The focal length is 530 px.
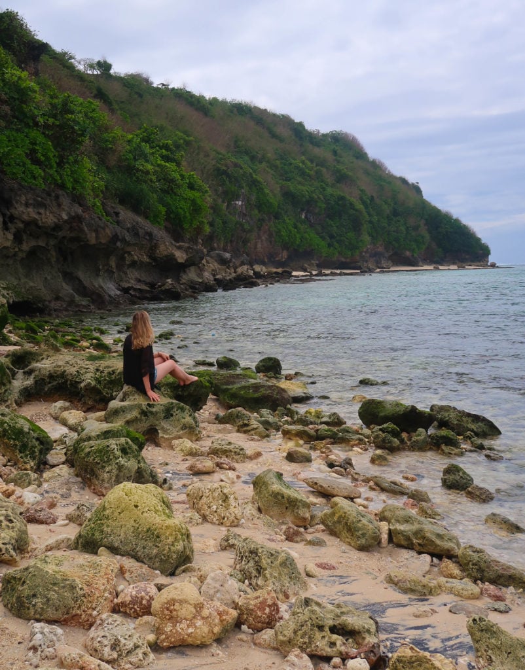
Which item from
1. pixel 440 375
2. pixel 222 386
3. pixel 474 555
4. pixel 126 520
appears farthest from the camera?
pixel 440 375

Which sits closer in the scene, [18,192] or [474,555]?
[474,555]

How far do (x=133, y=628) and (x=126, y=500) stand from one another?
943mm

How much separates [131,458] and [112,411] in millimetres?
2006

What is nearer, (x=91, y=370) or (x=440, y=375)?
(x=91, y=370)

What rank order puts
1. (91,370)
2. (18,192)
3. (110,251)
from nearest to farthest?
(91,370)
(18,192)
(110,251)

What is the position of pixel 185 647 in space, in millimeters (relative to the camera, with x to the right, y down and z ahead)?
(-363, 1475, 2484)

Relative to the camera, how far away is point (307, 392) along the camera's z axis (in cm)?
1084

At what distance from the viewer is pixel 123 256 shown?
35250 mm

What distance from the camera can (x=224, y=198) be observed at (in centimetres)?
7138

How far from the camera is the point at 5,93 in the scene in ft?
78.1

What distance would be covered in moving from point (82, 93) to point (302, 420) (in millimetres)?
47690

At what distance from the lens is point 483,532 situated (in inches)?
190

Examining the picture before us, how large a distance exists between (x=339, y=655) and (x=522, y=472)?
4.83 meters

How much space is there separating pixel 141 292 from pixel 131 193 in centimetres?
893

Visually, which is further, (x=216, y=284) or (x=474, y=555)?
(x=216, y=284)

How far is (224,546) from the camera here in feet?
12.3

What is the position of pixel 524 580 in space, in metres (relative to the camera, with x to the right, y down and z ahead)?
(1.88, 1.76, 3.78)

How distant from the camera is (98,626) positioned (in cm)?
243

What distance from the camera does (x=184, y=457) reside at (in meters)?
6.26

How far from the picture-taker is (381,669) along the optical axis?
2574mm

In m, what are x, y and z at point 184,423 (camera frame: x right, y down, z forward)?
(-1.03, 1.16, 6.92)

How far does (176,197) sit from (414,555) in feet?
145
